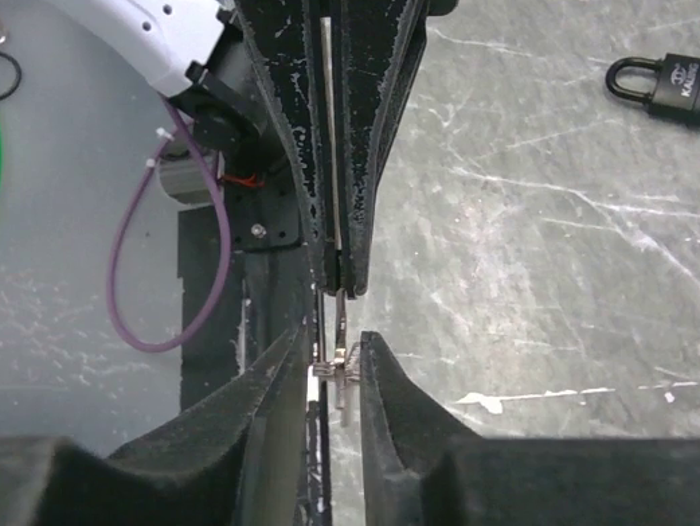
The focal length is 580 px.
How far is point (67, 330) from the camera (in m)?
0.523
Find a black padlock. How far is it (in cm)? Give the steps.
Pixel: (680, 101)
Edge pixels: (658, 116), (670, 54)
Size in the image = √((670 - 658)² + (116 - 54)²) = 63 px
True size ≈ 5.1 cm
Depth = focal length · true size / size in the image = 580 · 5.1 / 63 = 47.0 cm
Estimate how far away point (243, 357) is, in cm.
48.4
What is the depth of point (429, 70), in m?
0.545
